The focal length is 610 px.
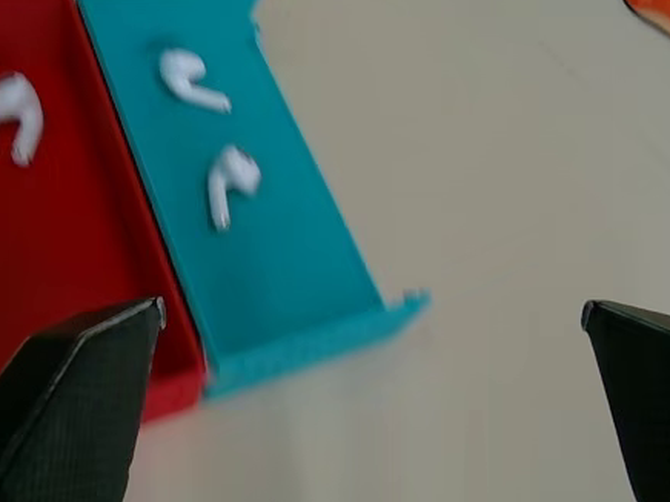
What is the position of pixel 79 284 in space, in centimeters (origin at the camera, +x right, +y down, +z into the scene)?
(-8.9, 1.2, 21.0)

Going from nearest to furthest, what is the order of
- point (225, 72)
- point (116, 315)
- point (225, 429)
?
point (116, 315), point (225, 429), point (225, 72)

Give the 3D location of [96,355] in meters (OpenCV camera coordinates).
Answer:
(-0.030, 0.013, 0.075)

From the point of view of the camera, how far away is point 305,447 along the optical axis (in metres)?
0.205

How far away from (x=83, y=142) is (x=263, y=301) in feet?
0.317

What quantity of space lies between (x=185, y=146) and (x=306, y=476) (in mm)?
139

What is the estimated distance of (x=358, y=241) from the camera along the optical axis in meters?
0.256

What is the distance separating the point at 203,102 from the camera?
262 mm

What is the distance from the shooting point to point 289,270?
0.785ft

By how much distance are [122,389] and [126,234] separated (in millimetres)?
153

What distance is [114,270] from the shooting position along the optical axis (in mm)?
216

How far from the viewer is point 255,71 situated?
0.922 ft

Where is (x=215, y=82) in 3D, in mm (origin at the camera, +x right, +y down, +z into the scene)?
(-53, -74, 272)

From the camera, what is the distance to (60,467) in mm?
64

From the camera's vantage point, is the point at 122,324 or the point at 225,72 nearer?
the point at 122,324

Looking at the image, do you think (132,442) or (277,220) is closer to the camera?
(132,442)

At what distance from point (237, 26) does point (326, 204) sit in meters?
0.088

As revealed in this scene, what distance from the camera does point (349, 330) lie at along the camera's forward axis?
0.205 metres

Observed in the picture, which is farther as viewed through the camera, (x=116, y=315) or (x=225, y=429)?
(x=225, y=429)

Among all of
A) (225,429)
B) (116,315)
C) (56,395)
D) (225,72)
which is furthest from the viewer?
(225,72)

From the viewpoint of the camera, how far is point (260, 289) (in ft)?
0.757

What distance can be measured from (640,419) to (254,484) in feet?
0.461

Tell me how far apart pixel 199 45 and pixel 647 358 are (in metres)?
0.232
